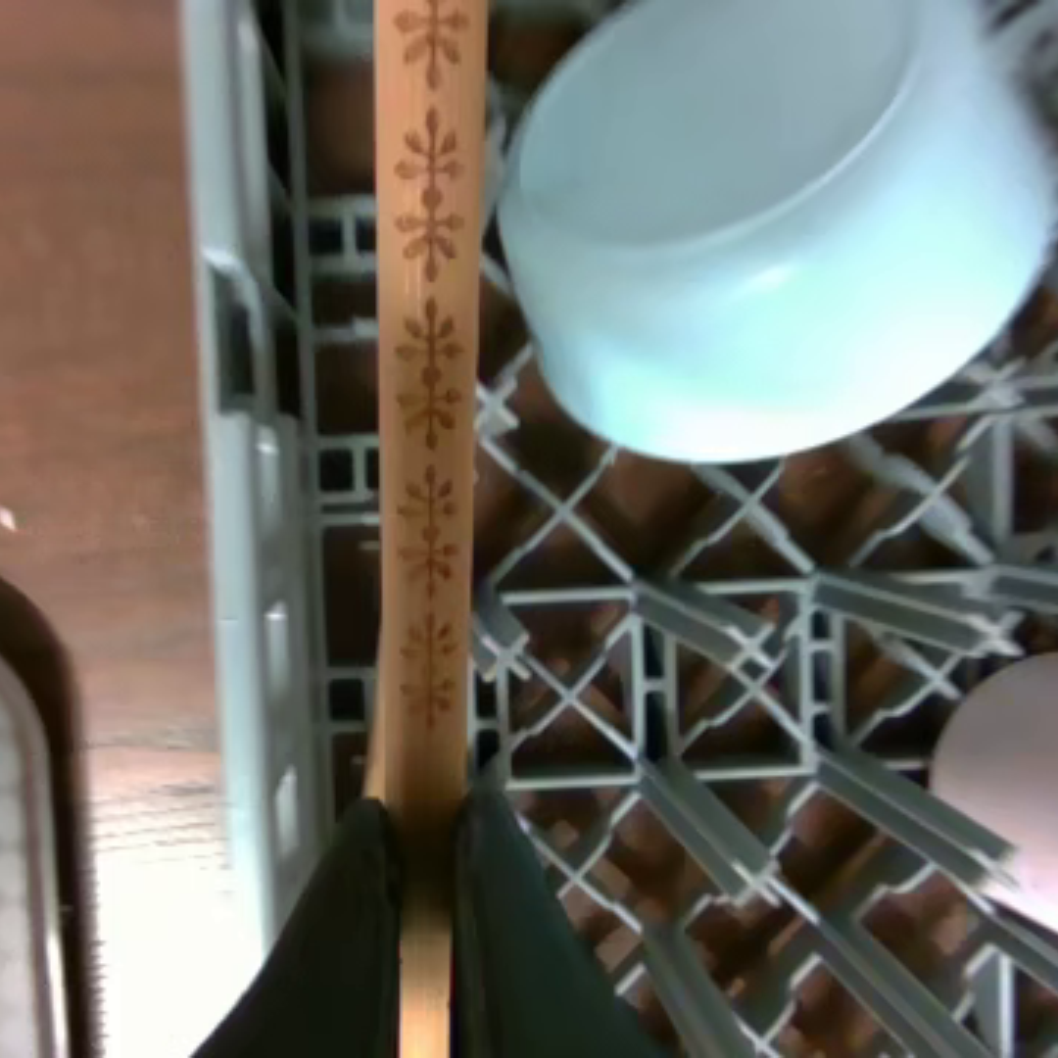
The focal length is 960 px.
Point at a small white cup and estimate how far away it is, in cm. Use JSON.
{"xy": [777, 195], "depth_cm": 17.2}
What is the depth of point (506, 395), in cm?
27.8
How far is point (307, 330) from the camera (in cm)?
27.2
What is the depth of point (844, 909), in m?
0.285
